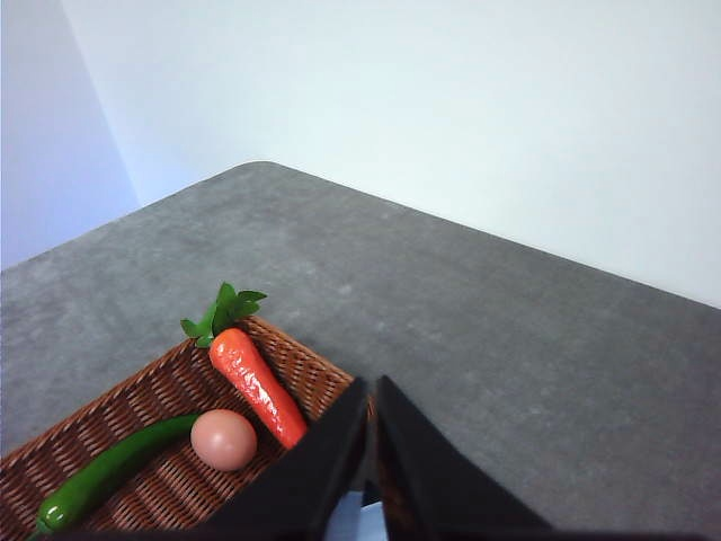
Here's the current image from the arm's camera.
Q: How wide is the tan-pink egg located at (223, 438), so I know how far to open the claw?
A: about 5.1 cm
